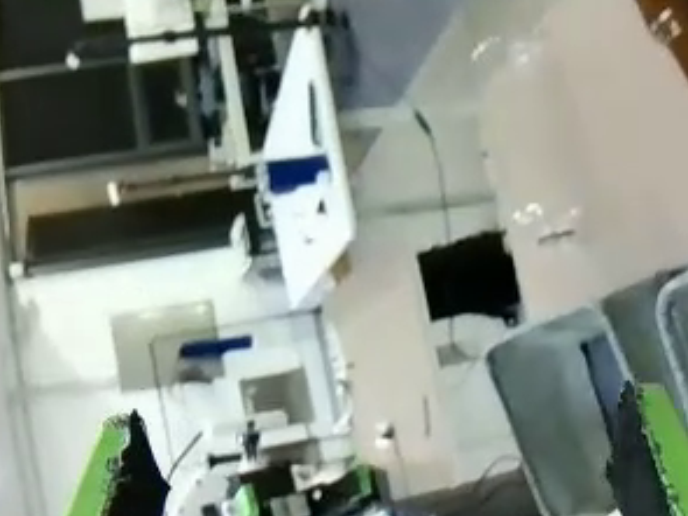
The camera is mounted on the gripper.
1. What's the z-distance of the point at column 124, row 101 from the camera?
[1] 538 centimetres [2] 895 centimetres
1
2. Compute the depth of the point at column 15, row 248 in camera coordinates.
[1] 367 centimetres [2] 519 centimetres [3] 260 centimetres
2
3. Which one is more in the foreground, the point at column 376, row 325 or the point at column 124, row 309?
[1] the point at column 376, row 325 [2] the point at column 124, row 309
1
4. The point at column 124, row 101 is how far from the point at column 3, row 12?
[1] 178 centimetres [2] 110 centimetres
2
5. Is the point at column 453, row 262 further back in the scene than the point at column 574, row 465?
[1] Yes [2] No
1
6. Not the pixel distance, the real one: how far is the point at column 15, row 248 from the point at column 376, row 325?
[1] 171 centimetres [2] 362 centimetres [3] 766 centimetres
2
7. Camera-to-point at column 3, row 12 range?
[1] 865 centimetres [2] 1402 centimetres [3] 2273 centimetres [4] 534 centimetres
4
